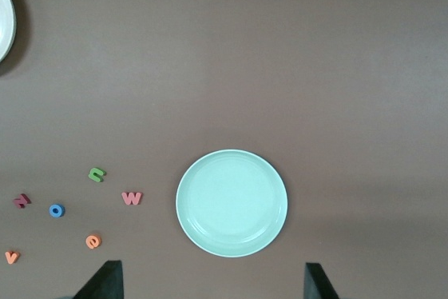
Determine the left-right offset of the blue plate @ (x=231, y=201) from the fingertips. I need it in mm.
right by 6
The blue plate — how far ahead of the fingertips along the approach axis (mm)? Just the number.
397
